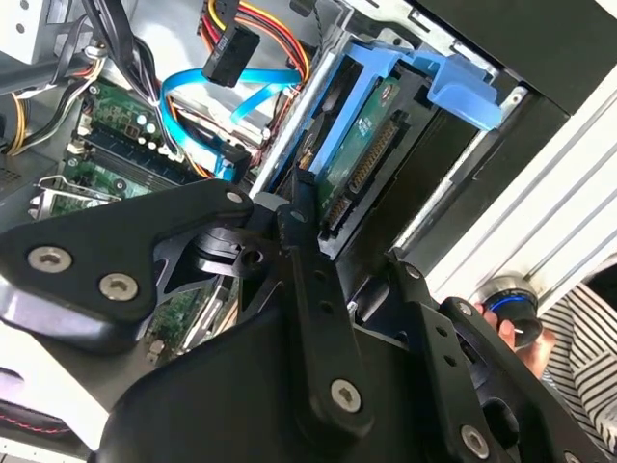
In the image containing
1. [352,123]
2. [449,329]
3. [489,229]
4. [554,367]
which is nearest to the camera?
[449,329]

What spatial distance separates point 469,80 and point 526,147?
3.68 inches

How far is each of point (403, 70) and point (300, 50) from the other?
0.12 meters

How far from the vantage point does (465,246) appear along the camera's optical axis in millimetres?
411

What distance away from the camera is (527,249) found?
0.41m

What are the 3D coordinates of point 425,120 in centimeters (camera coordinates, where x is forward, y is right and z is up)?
(11.1, 3.5, 3.2)

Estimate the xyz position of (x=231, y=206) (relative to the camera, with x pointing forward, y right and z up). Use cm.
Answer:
(10.7, -2.1, 0.6)

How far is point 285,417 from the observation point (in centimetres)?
6.3

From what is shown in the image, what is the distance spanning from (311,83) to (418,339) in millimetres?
140

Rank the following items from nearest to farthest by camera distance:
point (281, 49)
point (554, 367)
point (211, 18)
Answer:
1. point (211, 18)
2. point (281, 49)
3. point (554, 367)

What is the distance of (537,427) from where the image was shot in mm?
84

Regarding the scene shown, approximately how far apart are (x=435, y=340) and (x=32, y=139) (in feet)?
1.19

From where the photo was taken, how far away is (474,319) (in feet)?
0.37

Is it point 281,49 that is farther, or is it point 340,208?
point 281,49

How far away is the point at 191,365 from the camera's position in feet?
0.21

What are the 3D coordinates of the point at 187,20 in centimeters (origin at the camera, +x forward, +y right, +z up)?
(30.2, -9.5, 16.7)

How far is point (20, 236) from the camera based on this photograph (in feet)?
0.22

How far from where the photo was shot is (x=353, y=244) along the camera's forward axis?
12.8 cm

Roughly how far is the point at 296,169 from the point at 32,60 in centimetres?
12.7

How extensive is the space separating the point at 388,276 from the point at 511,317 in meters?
0.34

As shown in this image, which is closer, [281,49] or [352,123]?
[352,123]

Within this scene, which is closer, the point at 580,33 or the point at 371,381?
the point at 371,381

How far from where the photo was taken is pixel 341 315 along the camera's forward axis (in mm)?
81
